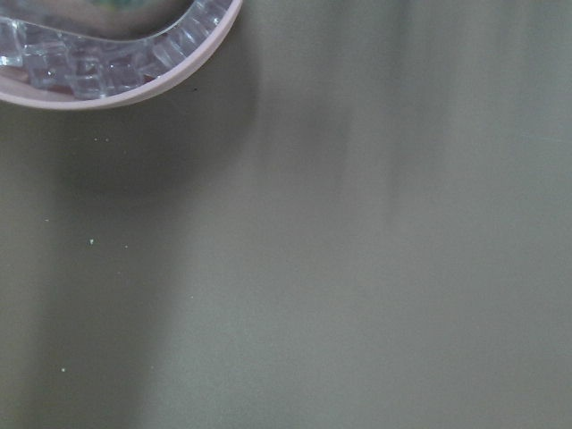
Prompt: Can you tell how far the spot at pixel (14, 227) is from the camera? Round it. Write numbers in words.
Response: thirty centimetres

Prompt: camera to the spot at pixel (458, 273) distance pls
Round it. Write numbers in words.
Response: thirty-two centimetres

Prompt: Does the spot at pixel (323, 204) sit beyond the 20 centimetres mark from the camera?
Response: yes

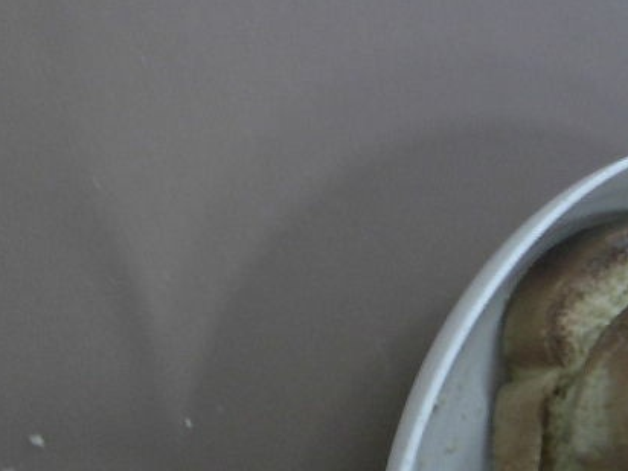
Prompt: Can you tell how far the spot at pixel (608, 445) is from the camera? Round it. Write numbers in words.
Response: fifteen centimetres

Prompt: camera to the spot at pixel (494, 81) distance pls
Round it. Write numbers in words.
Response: twenty-two centimetres

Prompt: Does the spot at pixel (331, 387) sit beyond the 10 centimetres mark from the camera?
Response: yes

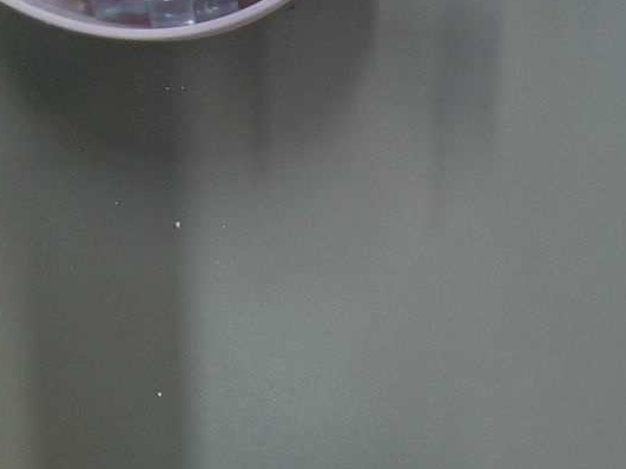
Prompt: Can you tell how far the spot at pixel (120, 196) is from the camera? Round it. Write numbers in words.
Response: thirty-one centimetres

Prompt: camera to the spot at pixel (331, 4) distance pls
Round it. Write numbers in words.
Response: thirty centimetres

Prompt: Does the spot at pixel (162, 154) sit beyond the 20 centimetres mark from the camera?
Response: yes

